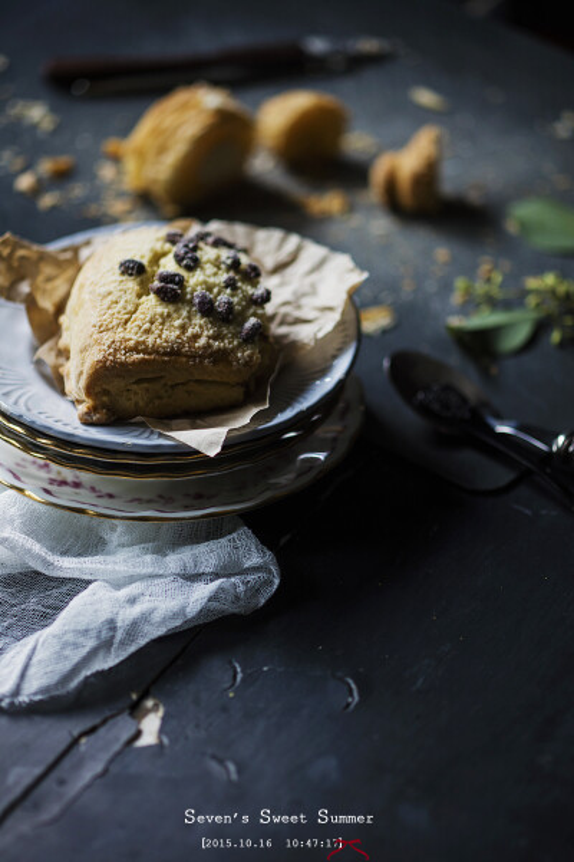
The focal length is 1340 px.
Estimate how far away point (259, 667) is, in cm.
48.4
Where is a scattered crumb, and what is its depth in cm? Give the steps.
Pixel: (409, 174)
Edge pixels: (392, 207), (436, 127)
Apparent span = √((436 − 392)² + (207 − 127)²) = 91 px
True span ≈ 4.7 cm
Distance = focal length × true span ÷ apparent span = 1340 × 4.7 ÷ 91 = 69.2 cm
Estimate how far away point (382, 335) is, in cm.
61.8
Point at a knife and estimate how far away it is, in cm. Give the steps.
Pixel: (213, 65)
Edge pixels: (46, 76), (393, 48)
Apparent span = √((393 − 46)² + (76 − 48)²) = 348 px
True span ≈ 20.3 cm
Distance = focal length × true span ÷ apparent span = 1340 × 20.3 ÷ 348 = 78.2 cm
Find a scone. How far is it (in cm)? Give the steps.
Pixel: (162, 326)
Edge pixels: (60, 371), (260, 283)
Apparent span = √((260 − 60)² + (371 − 283)²) = 219 px
True span ≈ 8.4 cm
Distance = focal length × true span ÷ apparent span = 1340 × 8.4 ÷ 219 = 51.4 cm
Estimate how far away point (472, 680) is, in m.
0.482
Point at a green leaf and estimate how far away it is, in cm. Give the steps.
Pixel: (495, 331)
Edge pixels: (449, 334), (537, 326)
Apparent span = √((537 − 449)² + (334 − 326)²) = 88 px
True span ≈ 4.0 cm
Distance = focal length × true span ÷ apparent span = 1340 × 4.0 ÷ 88 = 60.9 cm
